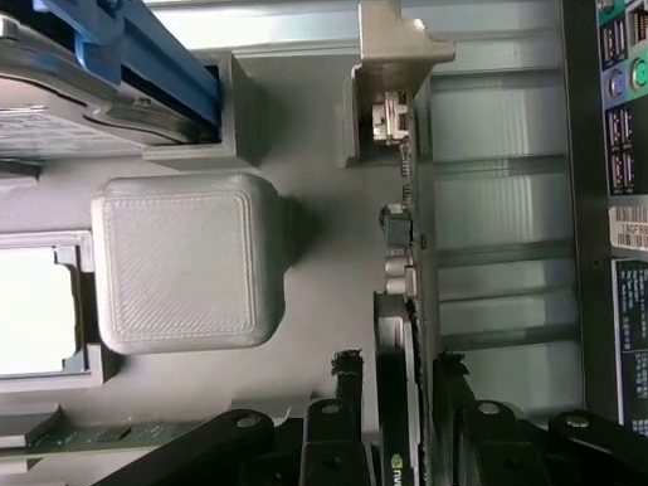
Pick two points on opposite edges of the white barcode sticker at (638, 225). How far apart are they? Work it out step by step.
Real span ≈ 1.7 cm
Edge pixels: (638, 207), (638, 249)
Apparent span = 249 - 207 = 42 px
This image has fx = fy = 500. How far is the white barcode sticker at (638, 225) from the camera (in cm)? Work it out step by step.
Depth = focal length × real span / apparent span = 500 × 1.7 / 42 = 20.2 cm
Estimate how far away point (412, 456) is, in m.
0.144
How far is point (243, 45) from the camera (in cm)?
21.8
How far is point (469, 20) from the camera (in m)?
0.220
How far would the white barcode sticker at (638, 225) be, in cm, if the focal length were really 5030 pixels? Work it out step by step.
Depth = focal length × real span / apparent span = 5030 × 1.7 / 42 = 203.6 cm
